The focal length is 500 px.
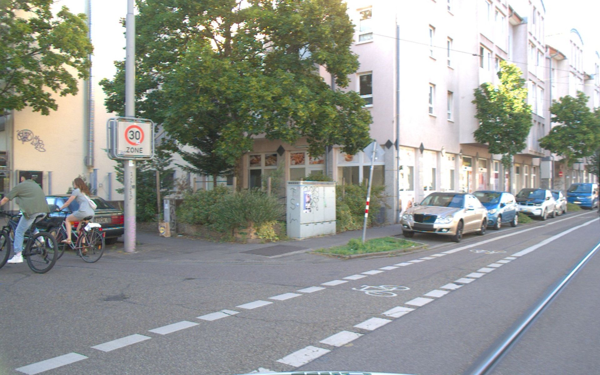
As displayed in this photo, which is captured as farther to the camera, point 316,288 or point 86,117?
point 86,117

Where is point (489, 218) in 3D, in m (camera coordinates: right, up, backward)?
(7.25, -1.28, -19.82)

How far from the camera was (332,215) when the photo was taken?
52.5ft

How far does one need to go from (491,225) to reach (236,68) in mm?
12683

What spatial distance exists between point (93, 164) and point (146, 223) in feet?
41.7

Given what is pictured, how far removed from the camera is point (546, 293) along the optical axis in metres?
7.38

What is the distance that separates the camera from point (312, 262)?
11.2 m

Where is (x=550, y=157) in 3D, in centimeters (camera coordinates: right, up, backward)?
(2185, 233, -4486)

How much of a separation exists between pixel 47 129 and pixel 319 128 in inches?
708

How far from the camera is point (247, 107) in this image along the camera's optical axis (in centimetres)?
1360

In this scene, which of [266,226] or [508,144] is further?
[508,144]

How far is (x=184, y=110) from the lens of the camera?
45.0 ft

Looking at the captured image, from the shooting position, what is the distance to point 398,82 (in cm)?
2121

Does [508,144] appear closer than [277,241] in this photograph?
No

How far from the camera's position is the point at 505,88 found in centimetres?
2498

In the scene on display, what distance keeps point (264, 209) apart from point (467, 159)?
18.7m

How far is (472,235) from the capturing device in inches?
676

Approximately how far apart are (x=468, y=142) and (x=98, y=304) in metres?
23.8

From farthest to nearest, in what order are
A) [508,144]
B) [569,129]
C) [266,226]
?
[569,129] > [508,144] > [266,226]

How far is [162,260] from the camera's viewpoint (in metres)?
11.3

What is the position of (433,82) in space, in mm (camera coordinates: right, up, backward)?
(6270, 4713, -24611)

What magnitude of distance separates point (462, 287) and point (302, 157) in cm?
1690

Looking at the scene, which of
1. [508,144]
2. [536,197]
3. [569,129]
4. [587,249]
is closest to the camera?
[587,249]
